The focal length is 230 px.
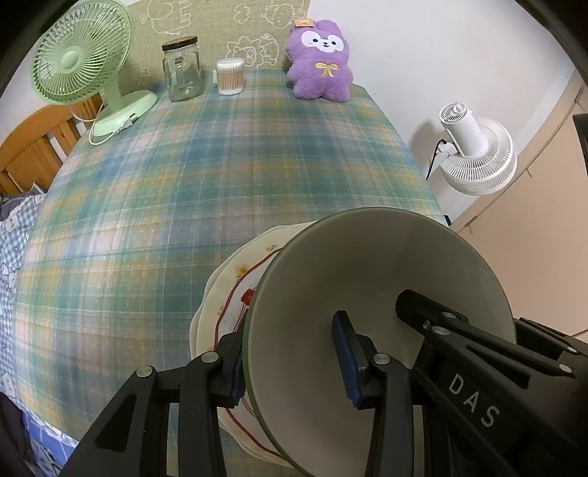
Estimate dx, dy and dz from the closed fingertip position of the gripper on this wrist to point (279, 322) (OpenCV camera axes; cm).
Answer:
(-0.7, -0.7, -4.1)

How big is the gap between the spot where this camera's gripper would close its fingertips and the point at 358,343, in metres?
0.052

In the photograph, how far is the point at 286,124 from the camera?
0.321 meters

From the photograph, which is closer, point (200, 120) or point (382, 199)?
point (382, 199)

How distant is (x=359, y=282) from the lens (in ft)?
0.404

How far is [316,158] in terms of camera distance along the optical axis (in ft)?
0.952

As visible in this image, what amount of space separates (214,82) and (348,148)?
359 millimetres

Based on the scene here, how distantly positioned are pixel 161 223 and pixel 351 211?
213mm

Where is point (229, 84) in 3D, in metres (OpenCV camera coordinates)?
(-0.132, -0.335, 0.332)

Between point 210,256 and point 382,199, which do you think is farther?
point 382,199

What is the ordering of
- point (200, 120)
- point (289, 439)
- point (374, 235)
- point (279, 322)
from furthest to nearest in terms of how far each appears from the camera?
point (200, 120) → point (374, 235) → point (279, 322) → point (289, 439)

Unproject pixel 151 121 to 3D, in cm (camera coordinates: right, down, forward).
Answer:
(-27.3, -25.3, 30.3)

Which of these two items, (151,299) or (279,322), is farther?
(151,299)

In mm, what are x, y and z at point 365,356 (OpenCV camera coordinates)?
(26, 38, 77)

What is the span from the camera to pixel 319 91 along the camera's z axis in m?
0.356

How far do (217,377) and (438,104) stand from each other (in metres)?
0.835

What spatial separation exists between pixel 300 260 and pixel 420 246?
0.067 m

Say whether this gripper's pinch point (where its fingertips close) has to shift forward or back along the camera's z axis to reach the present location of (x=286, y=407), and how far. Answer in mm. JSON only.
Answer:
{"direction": "back", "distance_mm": 54}

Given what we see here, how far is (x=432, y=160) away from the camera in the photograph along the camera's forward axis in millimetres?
539

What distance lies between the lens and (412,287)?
0.120 m

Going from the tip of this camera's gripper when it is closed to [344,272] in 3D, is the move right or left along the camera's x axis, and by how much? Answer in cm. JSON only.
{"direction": "right", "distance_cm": 2.6}

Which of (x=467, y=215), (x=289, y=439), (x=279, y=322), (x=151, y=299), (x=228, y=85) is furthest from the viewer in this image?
(x=467, y=215)

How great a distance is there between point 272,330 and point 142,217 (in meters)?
0.231

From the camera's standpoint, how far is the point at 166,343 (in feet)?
0.557

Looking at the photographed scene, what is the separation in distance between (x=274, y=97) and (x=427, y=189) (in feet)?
1.082

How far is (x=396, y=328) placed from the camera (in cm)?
12.6

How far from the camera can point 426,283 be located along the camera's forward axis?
11.4cm
